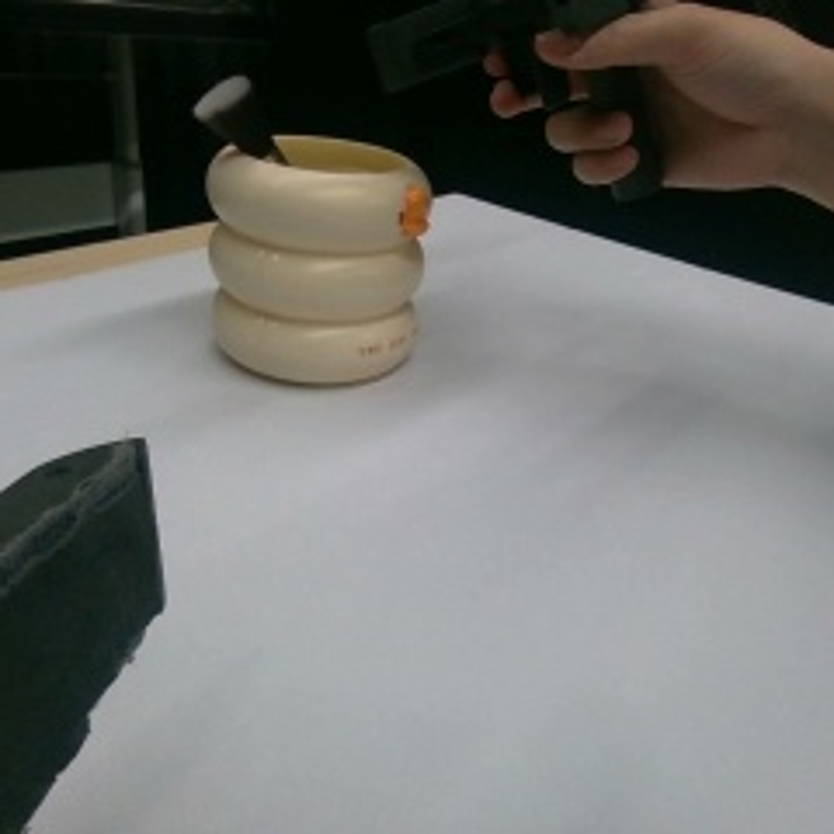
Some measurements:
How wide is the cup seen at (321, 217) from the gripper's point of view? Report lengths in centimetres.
9.7
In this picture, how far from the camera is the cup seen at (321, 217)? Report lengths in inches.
12.4
